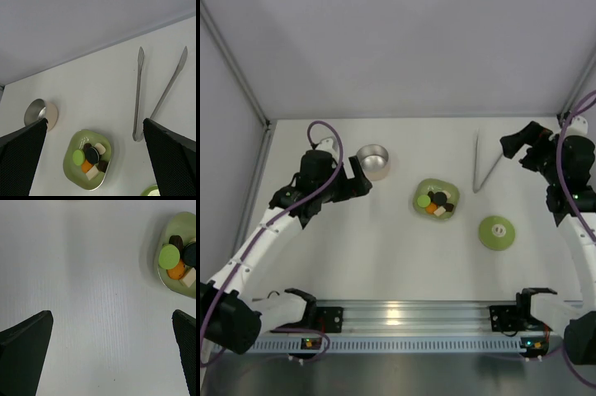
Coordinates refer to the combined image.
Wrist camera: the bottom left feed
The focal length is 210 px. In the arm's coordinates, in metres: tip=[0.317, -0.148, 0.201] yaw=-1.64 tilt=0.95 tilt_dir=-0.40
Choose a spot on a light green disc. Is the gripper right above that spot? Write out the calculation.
Light green disc: at (168, 256)
Going straight down, the gripper lands at: (63, 302)
Gap right in the picture ~ 0.182 m
Gap up in the picture ~ 0.076 m
Picture right, in the arm's axes = (cos(yaw), sin(yaw)) = (cos(-1.64), sin(-1.64)) = (-0.069, -0.998)
Picture up, in the arm's axes = (-sin(yaw), cos(yaw)) = (0.998, -0.069)
Move = gap right * picture right + gap up * picture up = 0.182 * (-0.069, -0.998) + 0.076 * (0.998, -0.069) = (0.063, -0.187) m
Target = tip + move = (0.317, -0.148) + (0.063, -0.187) = (0.380, -0.335) m
Length of the move = sqrt(0.063**2 + (-0.187)**2) = 0.197 m
Lined up (within 0.02 m)? 0.197 >= 0.02, so no
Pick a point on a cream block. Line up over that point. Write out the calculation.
Cream block: at (190, 278)
Going straight down, the gripper lands at: (63, 302)
Gap right in the picture ~ 0.235 m
Gap up in the picture ~ 0.039 m
Picture right, in the arm's axes = (cos(yaw), sin(yaw)) = (cos(-1.64), sin(-1.64)) = (-0.069, -0.998)
Picture up, in the arm's axes = (-sin(yaw), cos(yaw)) = (0.998, -0.069)
Move = gap right * picture right + gap up * picture up = 0.235 * (-0.069, -0.998) + 0.039 * (0.998, -0.069) = (0.023, -0.237) m
Target = tip + move = (0.317, -0.148) + (0.023, -0.237) = (0.340, -0.385) m
Length of the move = sqrt(0.023**2 + (-0.237)**2) = 0.238 m
Lined up to begin with (within 0.02 m)? 0.238 >= 0.02, so no
